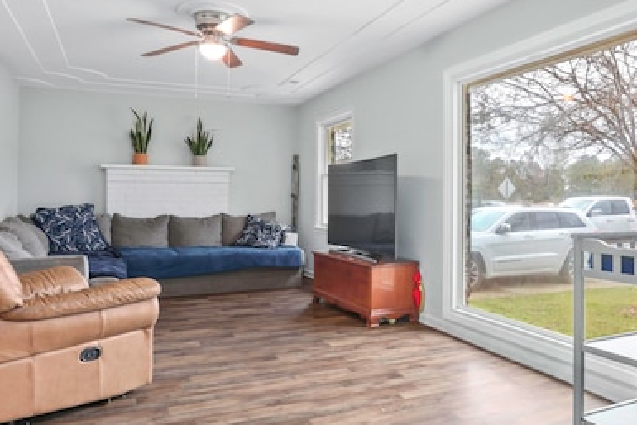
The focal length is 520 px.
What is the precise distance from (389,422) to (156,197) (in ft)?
17.3

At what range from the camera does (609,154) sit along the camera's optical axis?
293 cm

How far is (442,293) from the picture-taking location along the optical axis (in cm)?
422

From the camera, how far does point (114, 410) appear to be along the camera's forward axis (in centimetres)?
273

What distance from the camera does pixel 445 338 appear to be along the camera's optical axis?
159 inches

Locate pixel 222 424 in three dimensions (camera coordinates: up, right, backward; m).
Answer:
(-1.03, -0.46, -2.54)

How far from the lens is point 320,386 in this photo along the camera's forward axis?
3.02 m

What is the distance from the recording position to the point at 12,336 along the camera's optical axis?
7.86ft

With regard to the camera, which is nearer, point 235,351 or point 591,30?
point 591,30

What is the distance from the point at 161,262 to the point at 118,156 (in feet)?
6.29

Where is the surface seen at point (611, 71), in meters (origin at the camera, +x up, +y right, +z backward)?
(0.83, 1.74, -2.97)

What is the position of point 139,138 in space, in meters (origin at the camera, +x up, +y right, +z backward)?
(0.95, -2.28, -6.86)

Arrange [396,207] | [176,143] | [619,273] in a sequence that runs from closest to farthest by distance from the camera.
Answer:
[619,273], [396,207], [176,143]

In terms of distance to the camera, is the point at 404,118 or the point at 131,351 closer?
the point at 131,351

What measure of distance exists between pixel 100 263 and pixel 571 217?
4.28 meters

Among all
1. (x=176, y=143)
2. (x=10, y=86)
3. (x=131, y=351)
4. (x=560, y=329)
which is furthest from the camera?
(x=176, y=143)

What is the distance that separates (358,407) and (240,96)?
5.17m

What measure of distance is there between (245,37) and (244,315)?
252cm

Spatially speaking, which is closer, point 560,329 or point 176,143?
point 560,329

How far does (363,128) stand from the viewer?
18.2 ft

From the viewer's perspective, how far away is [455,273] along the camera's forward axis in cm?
412

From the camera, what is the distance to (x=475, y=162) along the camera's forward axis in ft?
13.4

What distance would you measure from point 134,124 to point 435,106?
4.30m
